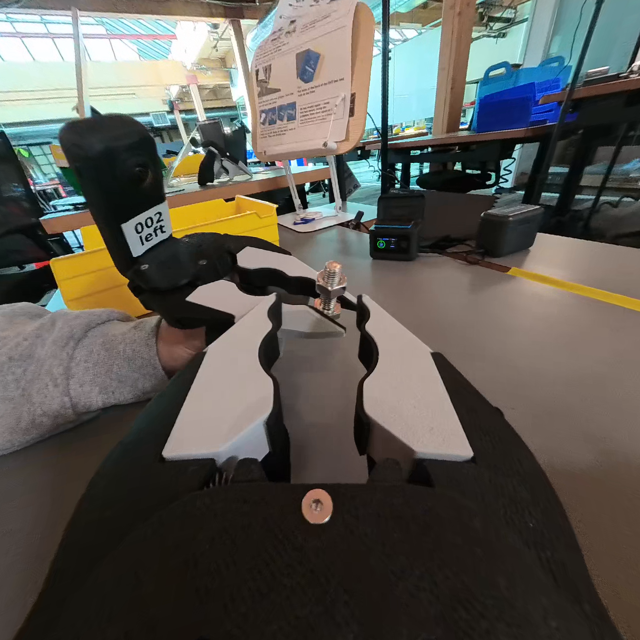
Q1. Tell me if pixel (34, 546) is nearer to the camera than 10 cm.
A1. No

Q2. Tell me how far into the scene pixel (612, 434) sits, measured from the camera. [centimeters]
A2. Approx. 16.9 cm

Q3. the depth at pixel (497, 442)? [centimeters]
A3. Approx. 6.5 cm

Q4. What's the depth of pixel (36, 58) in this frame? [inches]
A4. Approx. 157.2 in

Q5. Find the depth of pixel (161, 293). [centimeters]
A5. Approx. 18.0 cm

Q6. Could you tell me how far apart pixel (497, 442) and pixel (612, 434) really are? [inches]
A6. Approx. 7.1 in

